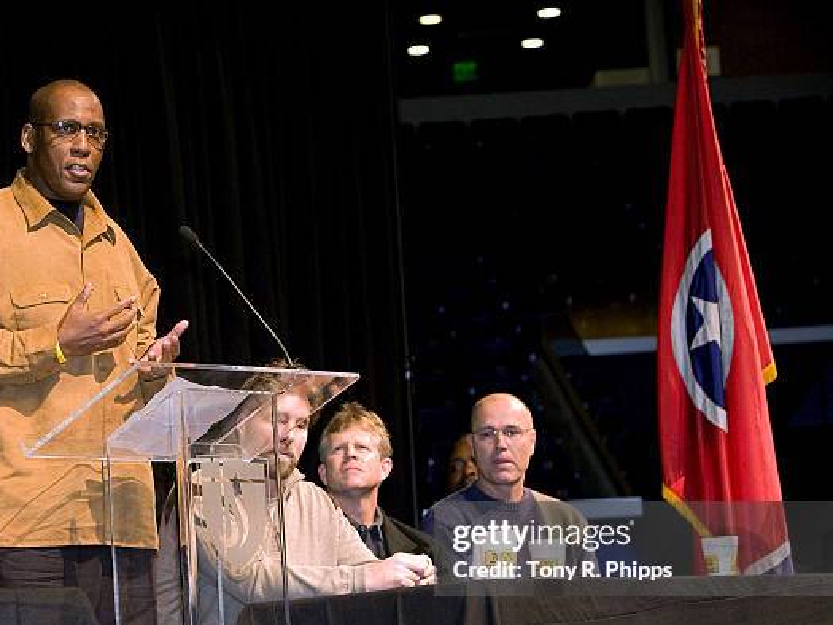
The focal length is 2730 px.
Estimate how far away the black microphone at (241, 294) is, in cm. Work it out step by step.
Opposite edges: (181, 225), (296, 365)
Actual size parallel to the image plane ≈ 33.5 cm
Size in the image = √((296 − 181)² + (365 − 225)²) = 181 px
Depth = focal length × actual size / size in the image = 2730 × 33.5 / 181 = 505.3 cm
